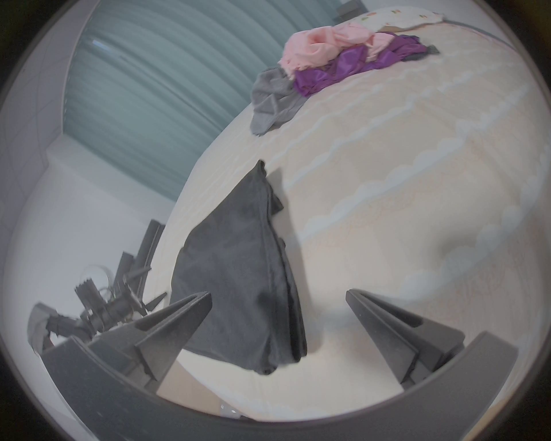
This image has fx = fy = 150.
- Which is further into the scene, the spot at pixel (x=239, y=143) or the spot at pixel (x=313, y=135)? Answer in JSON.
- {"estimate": "spot at pixel (x=239, y=143)"}
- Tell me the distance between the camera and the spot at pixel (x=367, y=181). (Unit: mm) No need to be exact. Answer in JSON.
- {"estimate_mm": 112}
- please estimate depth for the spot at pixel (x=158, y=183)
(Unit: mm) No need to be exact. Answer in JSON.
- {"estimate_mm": 1978}
